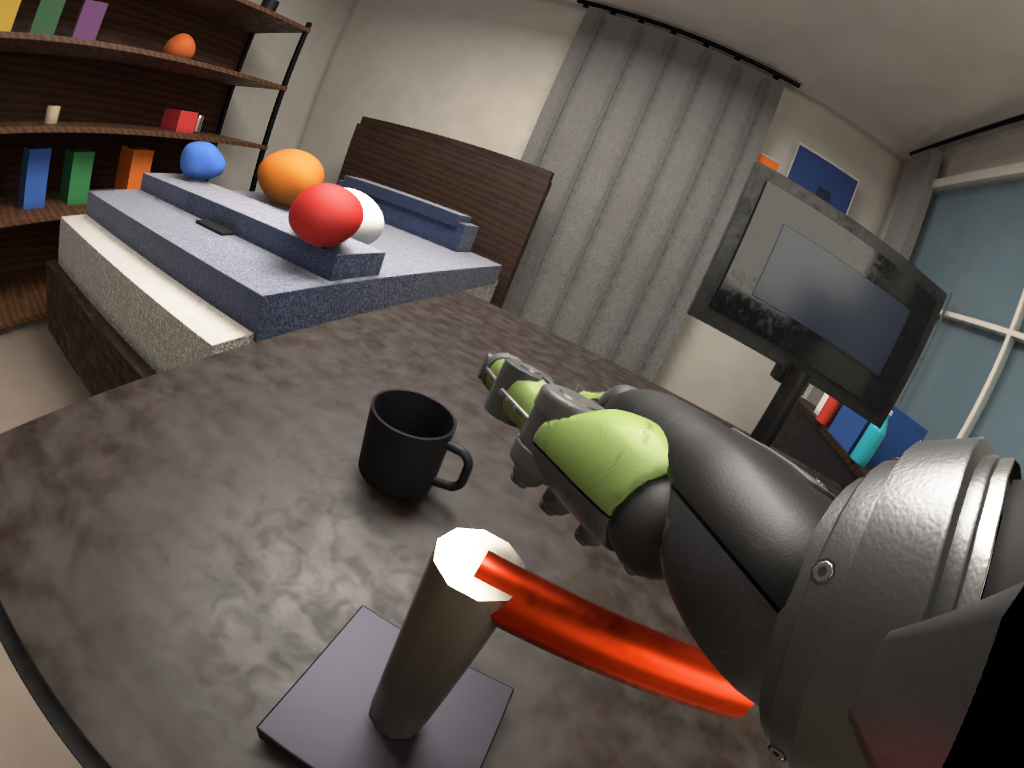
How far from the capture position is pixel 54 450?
27.4cm

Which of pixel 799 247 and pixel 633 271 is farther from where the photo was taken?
pixel 633 271

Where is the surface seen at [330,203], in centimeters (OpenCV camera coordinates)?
(-47.2, -47.0, 100.6)

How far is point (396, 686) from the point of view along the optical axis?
0.188 m

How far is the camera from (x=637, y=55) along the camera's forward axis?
2.187 metres

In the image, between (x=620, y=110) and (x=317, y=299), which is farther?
(x=620, y=110)

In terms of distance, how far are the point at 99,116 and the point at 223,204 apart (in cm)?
175.1

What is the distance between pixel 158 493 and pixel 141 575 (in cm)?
10.0

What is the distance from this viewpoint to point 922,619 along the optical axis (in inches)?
1.04

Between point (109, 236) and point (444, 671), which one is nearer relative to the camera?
point (444, 671)

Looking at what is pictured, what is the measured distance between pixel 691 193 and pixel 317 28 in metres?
3.288

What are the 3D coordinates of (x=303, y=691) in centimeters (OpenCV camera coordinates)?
(-14.1, 20.8, 22.1)

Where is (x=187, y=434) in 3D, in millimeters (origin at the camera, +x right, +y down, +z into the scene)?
(-372, 58, 404)

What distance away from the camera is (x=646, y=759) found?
270 mm

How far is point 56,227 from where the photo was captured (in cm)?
148.0

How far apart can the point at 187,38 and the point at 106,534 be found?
2.710 metres

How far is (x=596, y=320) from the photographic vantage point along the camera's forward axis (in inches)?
109.86

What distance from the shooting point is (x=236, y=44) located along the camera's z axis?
6.498 feet

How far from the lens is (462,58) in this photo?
103.78 inches

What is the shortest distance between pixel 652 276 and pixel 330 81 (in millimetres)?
3187

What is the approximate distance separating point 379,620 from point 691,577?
31.4cm

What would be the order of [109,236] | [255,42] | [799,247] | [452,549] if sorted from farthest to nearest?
[255,42]
[109,236]
[799,247]
[452,549]

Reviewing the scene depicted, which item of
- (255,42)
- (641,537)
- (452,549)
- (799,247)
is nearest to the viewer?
(641,537)
